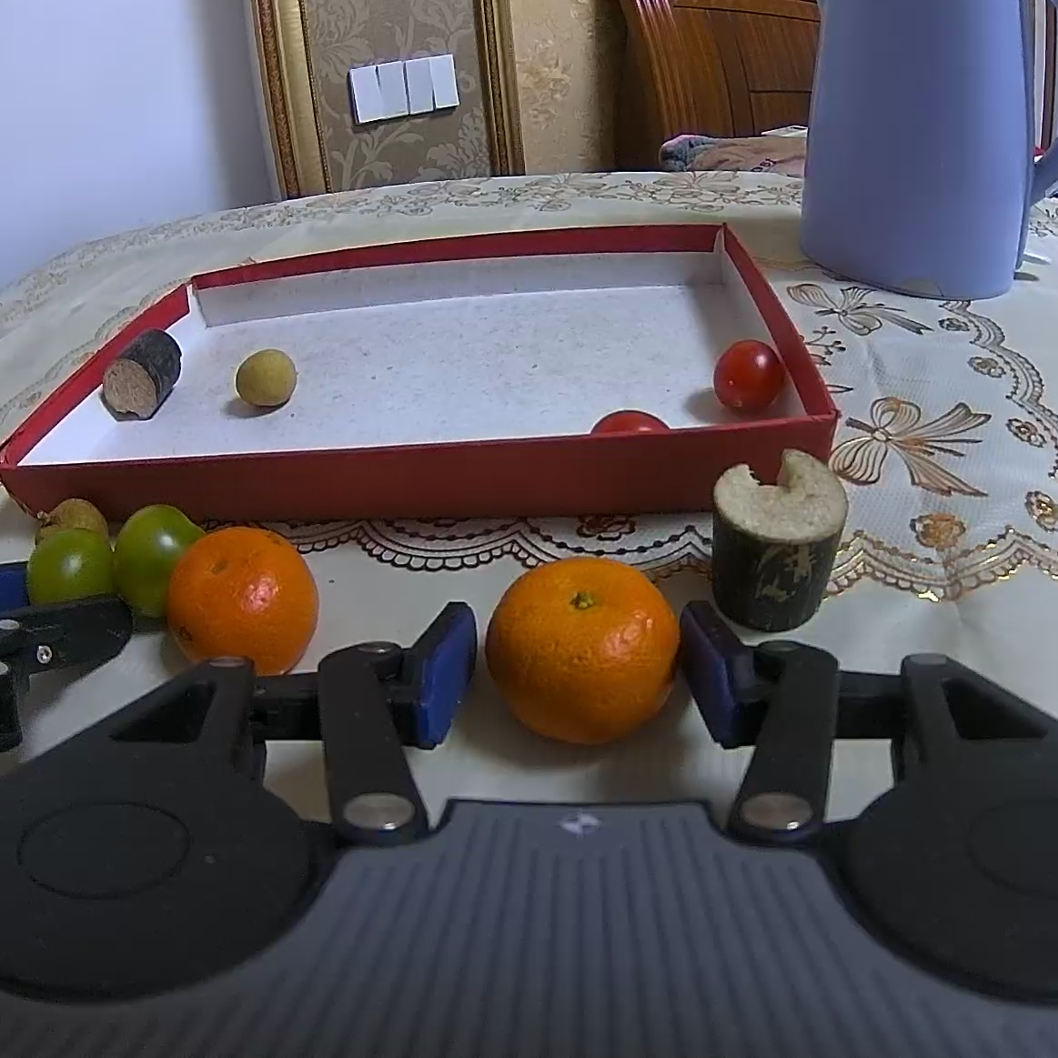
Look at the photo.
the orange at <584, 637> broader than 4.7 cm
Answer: Nope
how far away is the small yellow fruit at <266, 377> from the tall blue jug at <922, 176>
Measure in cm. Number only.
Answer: 35.2
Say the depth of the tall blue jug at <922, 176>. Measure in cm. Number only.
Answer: 32.1
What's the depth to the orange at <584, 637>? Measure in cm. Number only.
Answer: 11.9
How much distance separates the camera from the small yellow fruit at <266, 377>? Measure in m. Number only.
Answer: 0.271
